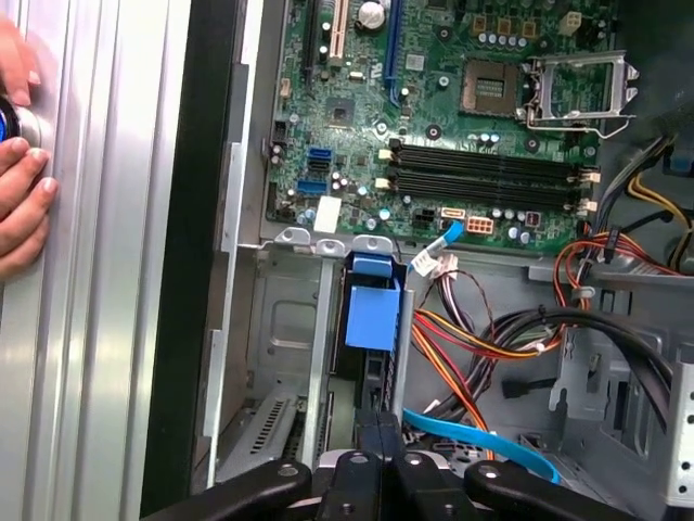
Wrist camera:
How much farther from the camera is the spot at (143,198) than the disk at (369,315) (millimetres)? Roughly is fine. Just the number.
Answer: 159
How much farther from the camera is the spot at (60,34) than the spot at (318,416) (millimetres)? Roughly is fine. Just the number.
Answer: 151
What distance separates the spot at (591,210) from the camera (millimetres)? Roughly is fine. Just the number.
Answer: 301
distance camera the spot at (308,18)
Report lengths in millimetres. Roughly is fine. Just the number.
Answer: 315
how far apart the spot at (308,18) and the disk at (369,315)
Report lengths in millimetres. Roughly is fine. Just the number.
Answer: 246
